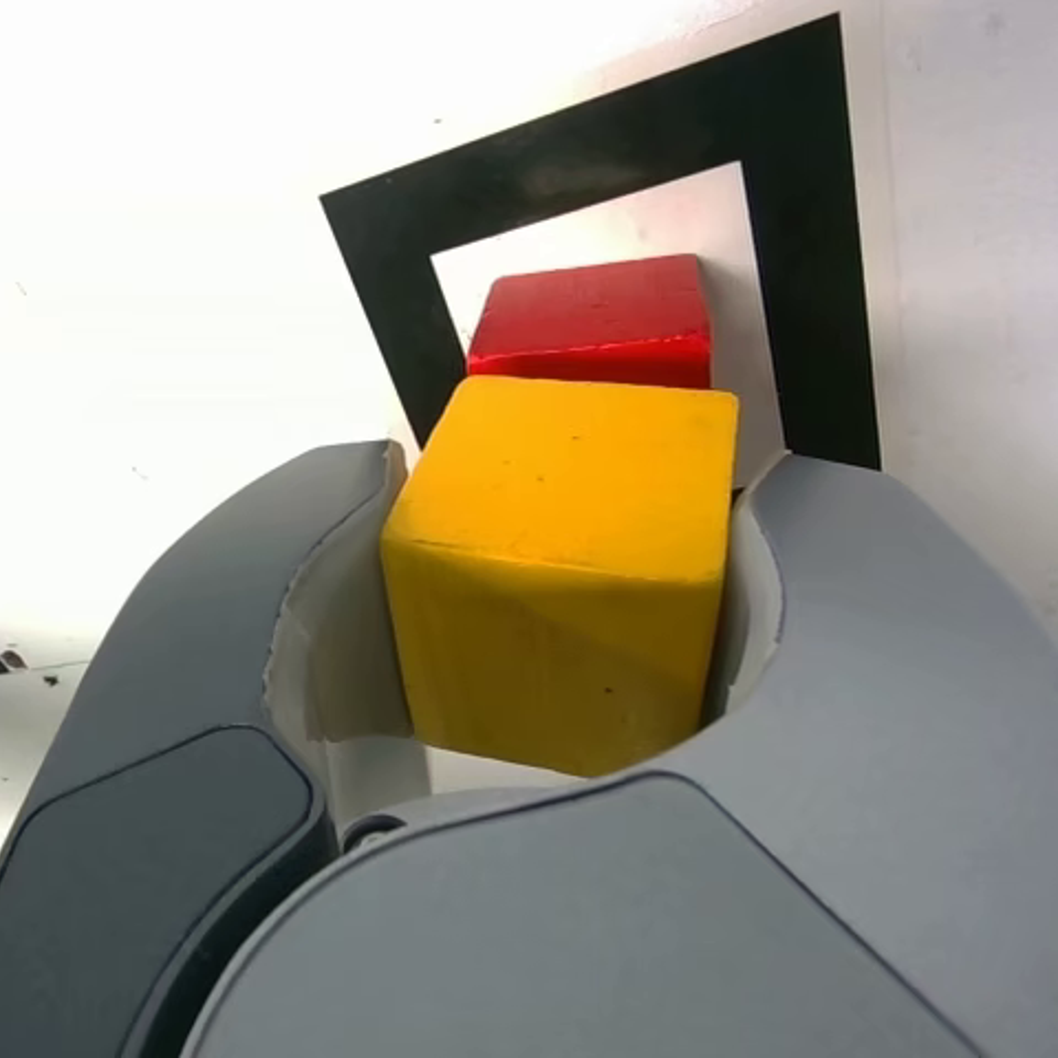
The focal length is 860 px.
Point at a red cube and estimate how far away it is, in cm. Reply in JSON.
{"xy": [591, 325], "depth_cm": 14.9}
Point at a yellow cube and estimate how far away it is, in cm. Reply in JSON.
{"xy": [563, 571], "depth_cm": 9.6}
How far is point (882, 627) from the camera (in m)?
0.07
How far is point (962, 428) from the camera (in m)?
0.18
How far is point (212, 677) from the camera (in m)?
0.08
